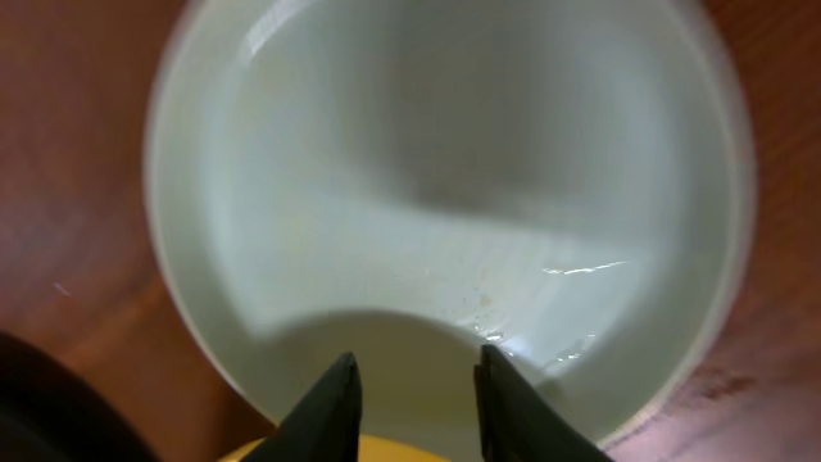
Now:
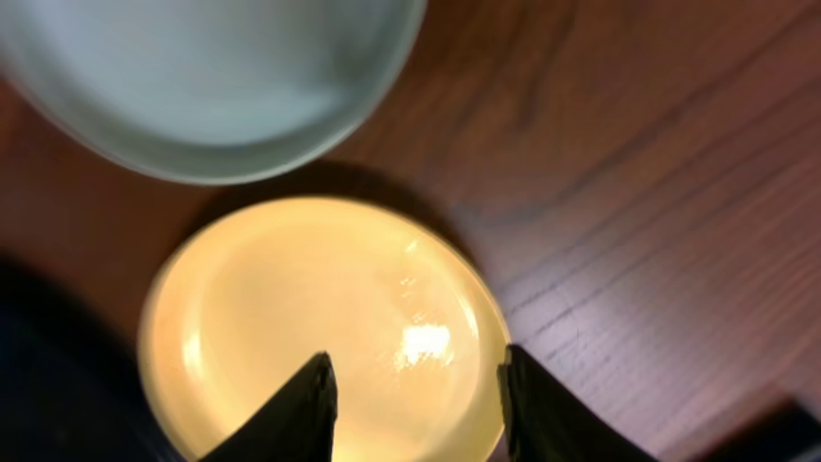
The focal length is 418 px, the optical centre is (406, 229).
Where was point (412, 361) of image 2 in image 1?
out of view
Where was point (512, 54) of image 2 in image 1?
[767, 406]
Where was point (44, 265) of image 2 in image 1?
[138, 436]
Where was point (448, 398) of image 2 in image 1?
out of view
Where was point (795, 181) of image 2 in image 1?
out of view
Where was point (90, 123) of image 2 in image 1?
[218, 339]
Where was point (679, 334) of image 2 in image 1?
out of view
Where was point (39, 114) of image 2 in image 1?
[169, 300]
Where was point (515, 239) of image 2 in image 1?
out of view
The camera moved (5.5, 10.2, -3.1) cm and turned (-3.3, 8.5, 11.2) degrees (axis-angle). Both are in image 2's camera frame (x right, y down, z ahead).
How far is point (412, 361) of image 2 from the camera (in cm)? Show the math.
Match in image 1: out of view, so can't triangulate
Estimated depth ~ 21.7 cm
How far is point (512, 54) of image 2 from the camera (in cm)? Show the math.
Match in image 1: (767, 406)
Lens distortion: small
With the camera's turn undone = (767, 406) rotated by (3.3, -8.5, -11.2) degrees = (687, 303)
Disparity in y = 303 - 54 = 249 px
Pixels from centre = 303 - 229 = 74 px
Depth = (focal length * move down - pixels from centre * move ahead) / disparity = (418 * 10.2 - 74 * (-3.1)) / 249 = (4263.6 - (-229.4)) / 249 = 4493 / 249 = 18.0 cm
